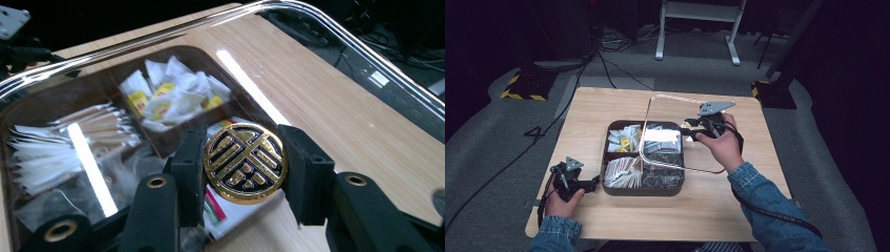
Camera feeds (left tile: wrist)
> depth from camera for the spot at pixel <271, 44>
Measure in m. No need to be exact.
about 0.46 m
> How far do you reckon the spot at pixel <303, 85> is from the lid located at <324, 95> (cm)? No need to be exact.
about 4 cm
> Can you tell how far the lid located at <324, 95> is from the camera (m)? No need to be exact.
about 0.37 m
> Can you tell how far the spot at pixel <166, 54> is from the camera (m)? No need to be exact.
about 0.33 m
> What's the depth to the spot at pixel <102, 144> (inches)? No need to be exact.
about 9 in
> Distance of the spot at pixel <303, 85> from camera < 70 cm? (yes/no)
yes
